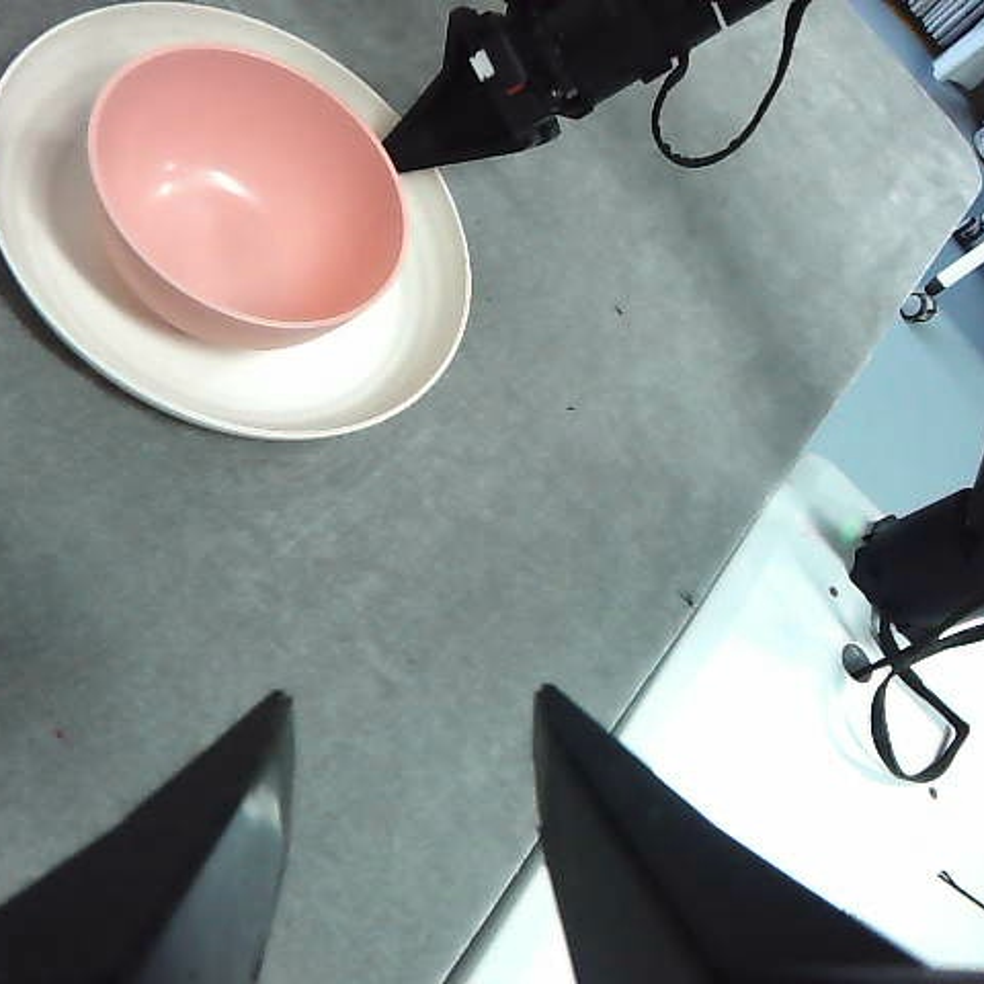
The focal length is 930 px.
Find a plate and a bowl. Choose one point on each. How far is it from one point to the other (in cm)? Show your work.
Plate: at (363, 370), depth ≈ 40.2 cm
Bowl: at (249, 185), depth ≈ 41.1 cm
Gap across the image ≈ 9.7 cm
Depth gap = 41.1 - 40.2 = 0.9 cm
Distance = √(gap across the image² + depth gap²) = √(9.7² + 0.9²) = 9.7 cm
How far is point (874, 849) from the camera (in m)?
0.437
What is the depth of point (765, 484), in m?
0.504
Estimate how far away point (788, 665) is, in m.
0.459
